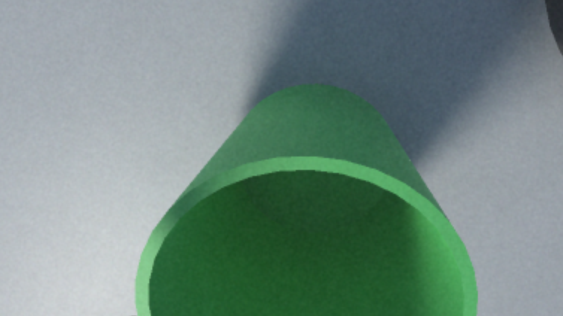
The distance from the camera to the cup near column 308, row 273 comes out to 0.22 m.
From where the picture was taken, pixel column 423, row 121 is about 0.22 m away.
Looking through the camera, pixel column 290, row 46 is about 0.21 m away.
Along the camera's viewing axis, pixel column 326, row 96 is 0.20 m out.
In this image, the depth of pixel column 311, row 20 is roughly 0.21 m.
